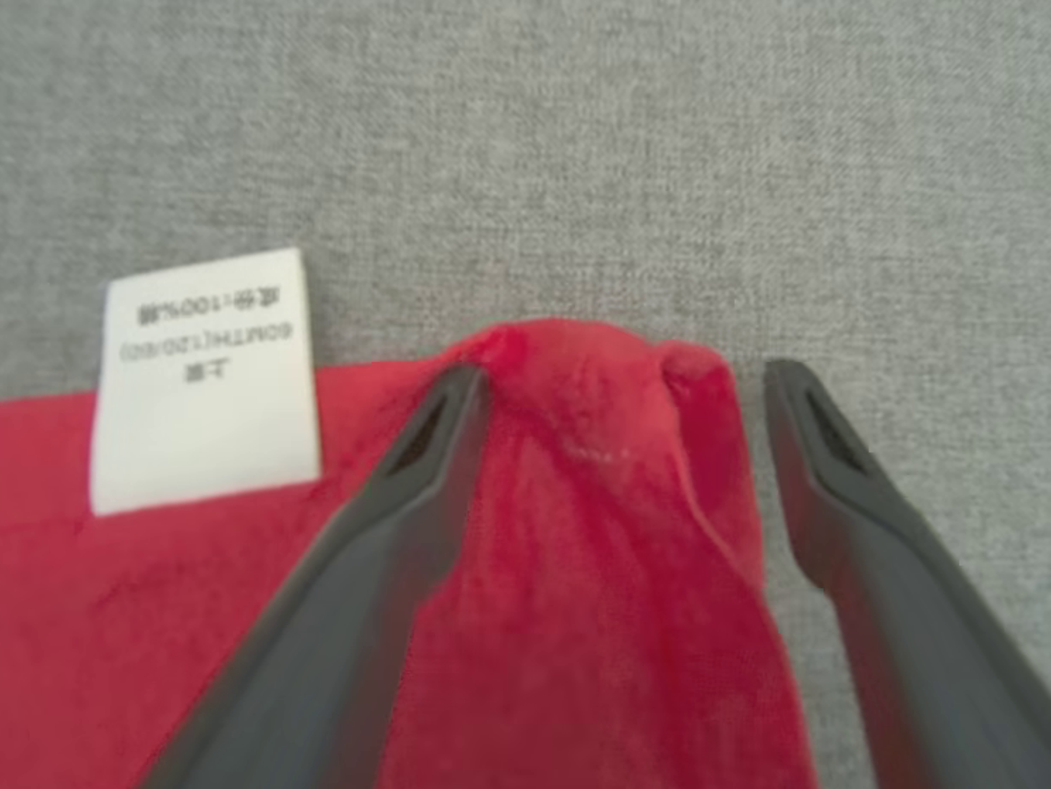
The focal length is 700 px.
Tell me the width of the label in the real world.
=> 2.7 cm
